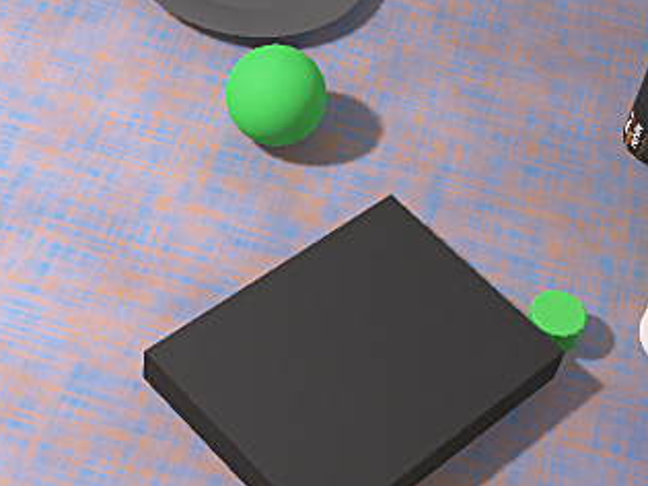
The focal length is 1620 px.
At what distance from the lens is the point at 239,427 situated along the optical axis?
918 millimetres

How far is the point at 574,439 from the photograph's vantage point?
0.97 meters

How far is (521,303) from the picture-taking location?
1035mm

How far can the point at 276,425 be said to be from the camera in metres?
0.92

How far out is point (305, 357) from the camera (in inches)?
37.53
